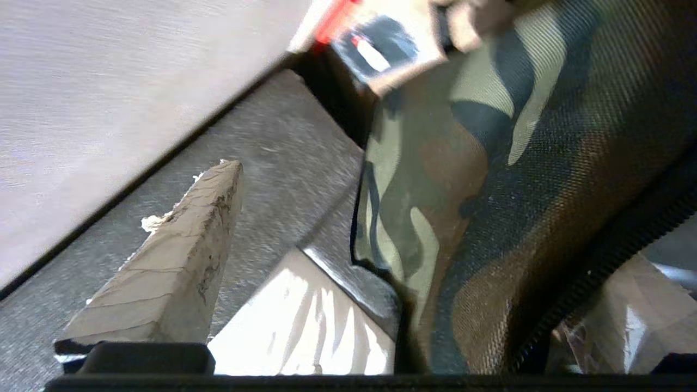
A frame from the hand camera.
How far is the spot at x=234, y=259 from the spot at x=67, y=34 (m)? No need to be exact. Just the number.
0.50
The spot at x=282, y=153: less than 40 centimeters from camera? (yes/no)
No.
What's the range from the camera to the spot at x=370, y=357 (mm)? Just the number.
752
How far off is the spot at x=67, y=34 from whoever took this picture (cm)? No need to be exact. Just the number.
16
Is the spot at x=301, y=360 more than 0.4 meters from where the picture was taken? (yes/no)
Yes.
